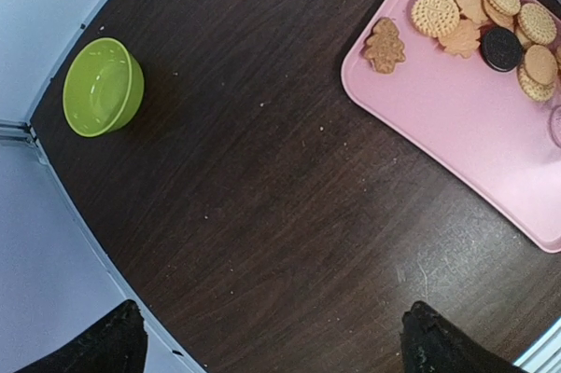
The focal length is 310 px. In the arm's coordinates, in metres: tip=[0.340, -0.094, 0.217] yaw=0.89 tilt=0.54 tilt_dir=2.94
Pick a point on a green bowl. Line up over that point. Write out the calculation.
Green bowl: at (104, 89)
Going straight down, the gripper lands at: (330, 227)
Offset right in the picture ≈ -0.269 m
Offset up in the picture ≈ 0.154 m
Picture right, in the arm's axes = (cos(yaw), sin(yaw)) = (cos(0.89), sin(0.89)) = (0.629, 0.777)
Picture up, in the arm's axes = (-sin(yaw), cos(yaw)) = (-0.777, 0.629)
Move = offset right × picture right + offset up × picture up = -0.269 × (0.629, 0.777) + 0.154 × (-0.777, 0.629) = (-0.289, -0.112) m
Target = tip + move = (0.340, -0.094) + (-0.289, -0.112) = (0.051, -0.206) m
Length of the move = √((-0.289)² + (-0.112)²) = 0.310 m
Lined up before the move (within 0.02 m)? 0.310 ≥ 0.02, so no
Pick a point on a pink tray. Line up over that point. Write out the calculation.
Pink tray: at (464, 112)
Going straight down, the gripper lands at: (330, 227)
Offset right in the picture ≈ 0.132 m
Offset up in the picture ≈ 0.109 m
Picture right, in the arm's axes = (cos(yaw), sin(yaw)) = (cos(0.89), sin(0.89)) = (0.629, 0.777)
Picture up, in the arm's axes = (-sin(yaw), cos(yaw)) = (-0.777, 0.629)
Move = offset right × picture right + offset up × picture up = 0.132 × (0.629, 0.777) + 0.109 × (-0.777, 0.629) = (-0.002, 0.171) m
Target = tip + move = (0.340, -0.094) + (-0.002, 0.171) = (0.338, 0.077) m
Length of the move = √((-0.002)² + 0.171²) = 0.171 m
Lined up before the move (within 0.02 m)? 0.171 ≥ 0.02, so no
